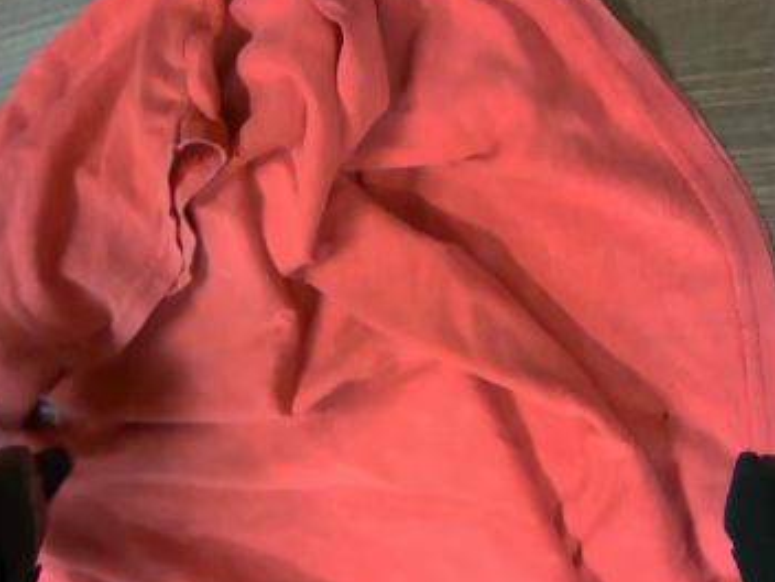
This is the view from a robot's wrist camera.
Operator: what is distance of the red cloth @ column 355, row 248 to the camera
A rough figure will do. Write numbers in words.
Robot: Twenty-nine centimetres.
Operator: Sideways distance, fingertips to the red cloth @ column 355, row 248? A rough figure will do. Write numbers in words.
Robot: Left by two centimetres.
